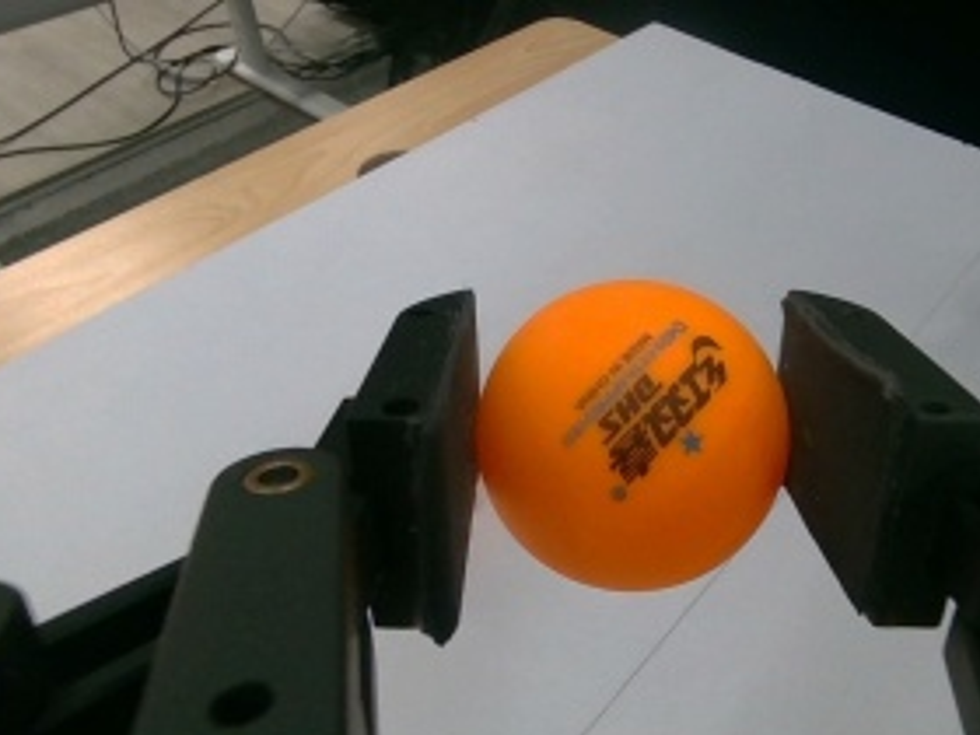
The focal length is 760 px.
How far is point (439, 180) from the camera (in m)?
0.445
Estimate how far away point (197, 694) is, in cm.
5.2
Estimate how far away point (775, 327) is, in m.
0.371
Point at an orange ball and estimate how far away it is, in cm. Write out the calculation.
Pixel: (635, 404)
Edges: (631, 281), (631, 589)
Apparent size = 589 - 281 = 308 px
Physical size ≈ 4.4 cm
Depth = focal length × physical size / apparent size = 760 × 4.4 / 308 = 10.9 cm
